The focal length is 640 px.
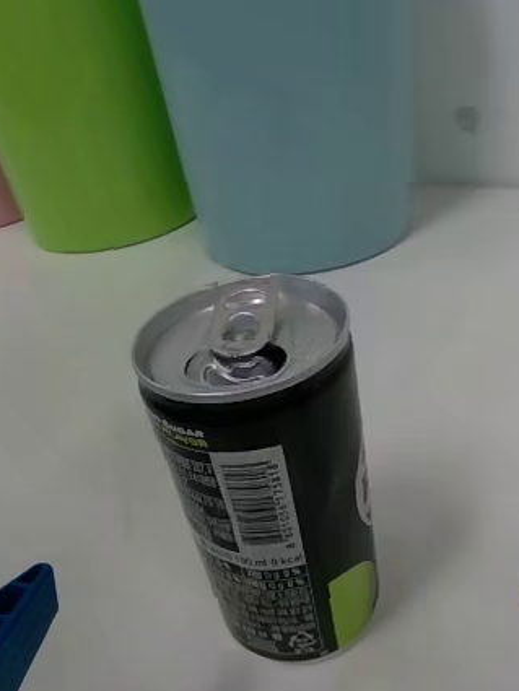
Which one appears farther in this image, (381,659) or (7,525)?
(7,525)

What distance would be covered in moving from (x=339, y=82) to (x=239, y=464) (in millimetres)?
269

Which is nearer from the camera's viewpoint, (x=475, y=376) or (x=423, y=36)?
(x=475, y=376)

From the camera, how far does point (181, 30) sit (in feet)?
1.139

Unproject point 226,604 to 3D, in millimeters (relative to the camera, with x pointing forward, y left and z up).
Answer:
(183, 10, -76)

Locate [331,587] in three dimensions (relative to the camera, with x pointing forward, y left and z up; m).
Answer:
(0.170, -0.020, -0.066)

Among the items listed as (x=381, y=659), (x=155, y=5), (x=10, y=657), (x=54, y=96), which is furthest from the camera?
(x=54, y=96)

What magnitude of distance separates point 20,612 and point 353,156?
31.3 cm

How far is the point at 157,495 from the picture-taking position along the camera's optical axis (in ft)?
0.847

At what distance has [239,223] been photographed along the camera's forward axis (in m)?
0.400

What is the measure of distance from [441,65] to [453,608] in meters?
0.385

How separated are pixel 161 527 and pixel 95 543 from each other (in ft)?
0.085

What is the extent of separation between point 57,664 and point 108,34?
371 mm

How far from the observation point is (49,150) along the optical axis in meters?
0.450

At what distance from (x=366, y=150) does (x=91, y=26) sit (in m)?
0.190

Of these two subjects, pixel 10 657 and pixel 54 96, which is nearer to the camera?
pixel 10 657

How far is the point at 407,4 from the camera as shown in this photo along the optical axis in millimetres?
364

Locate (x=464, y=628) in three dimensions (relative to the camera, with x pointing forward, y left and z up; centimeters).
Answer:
(18.5, -6.2, -8.6)

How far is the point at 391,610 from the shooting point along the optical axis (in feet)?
0.638

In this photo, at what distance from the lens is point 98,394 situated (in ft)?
1.078

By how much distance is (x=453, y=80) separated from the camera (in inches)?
17.77

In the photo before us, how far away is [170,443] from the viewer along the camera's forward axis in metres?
0.150

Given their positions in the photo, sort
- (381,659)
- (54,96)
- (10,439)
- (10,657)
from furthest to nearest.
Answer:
(54,96), (10,439), (381,659), (10,657)
